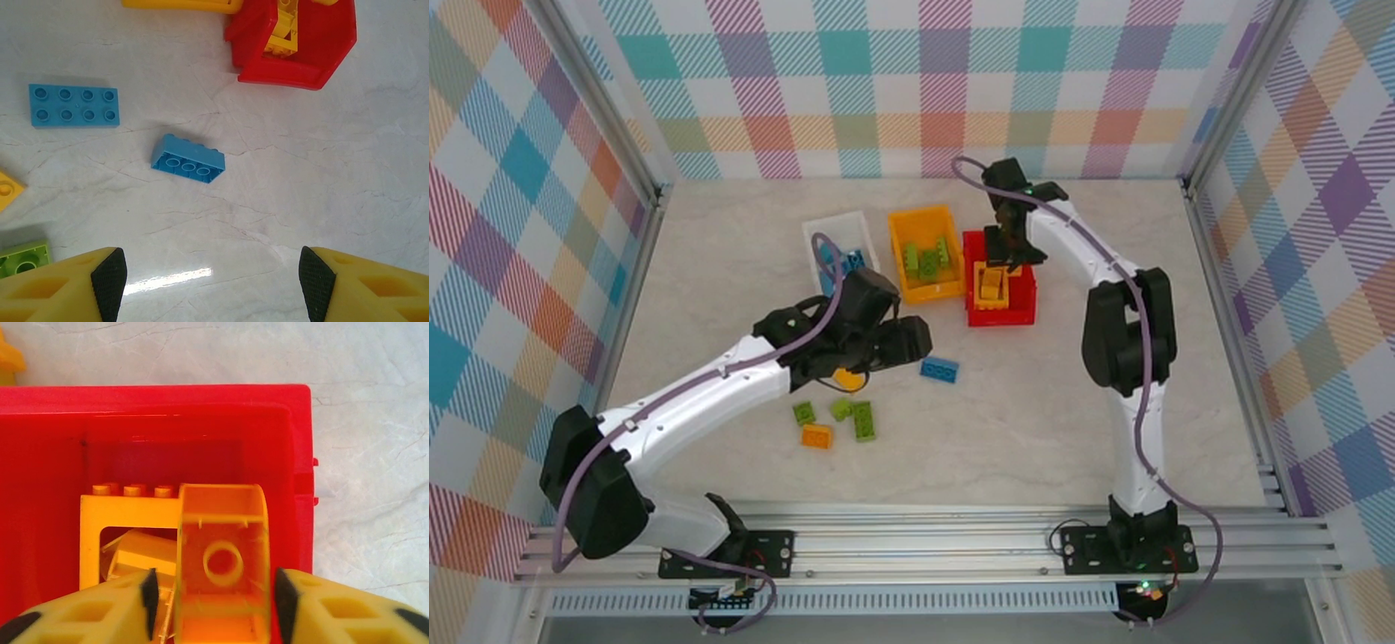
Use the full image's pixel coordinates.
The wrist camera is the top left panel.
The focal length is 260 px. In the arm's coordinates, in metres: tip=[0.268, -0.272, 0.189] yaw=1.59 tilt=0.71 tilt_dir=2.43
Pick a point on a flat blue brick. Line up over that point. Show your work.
Flat blue brick: pixel (74, 104)
Where the gripper would land: (118, 210)
Error right in the picture: about -0.039 m
Error up in the picture: about 0.087 m
Picture right, in the arm's axes = (cos(yaw), sin(yaw)) = (cos(1.59), sin(1.59)) = (-0.019, 1.000)
Picture up, in the arm's axes = (-sin(yaw), cos(yaw)) = (-1.000, -0.019)
Move = error right * picture right + error up * picture up = -0.039 * (-0.019, 1.000) + 0.087 * (-1.000, -0.019) = (-0.086, -0.041) m
Goal = tip + move = (0.268, -0.272) + (-0.086, -0.041) = (0.182, -0.313) m
Distance to move = sqrt((-0.086)^2 + (-0.041)^2) = 0.095 m
Lined up before the move (within 0.02 m)? 0.095 >= 0.02, so no
